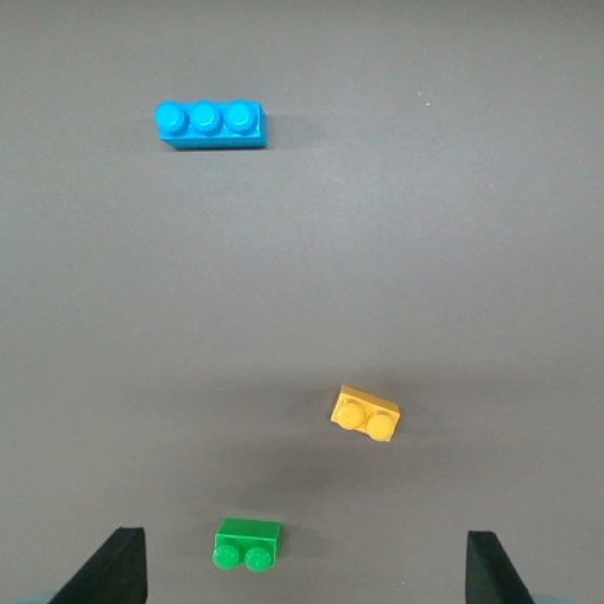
<question>If this image were mirrored top-to-bottom, would the green brick at pixel (246, 541) then be to the left or right of the yellow block at pixel (368, 415)?</question>
<answer>Left.</answer>
<question>In standard image coordinates, where y grows downward, which of the yellow block at pixel (368, 415) or the blue brick at pixel (200, 124) has the smaller y value?</question>
<answer>The blue brick.</answer>
<question>A lid slides in horizontally and hides the yellow block at pixel (368, 415) only after hiding the green brick at pixel (246, 541). From which side of the image does it enter: left or right?</question>
<answer>Left.</answer>
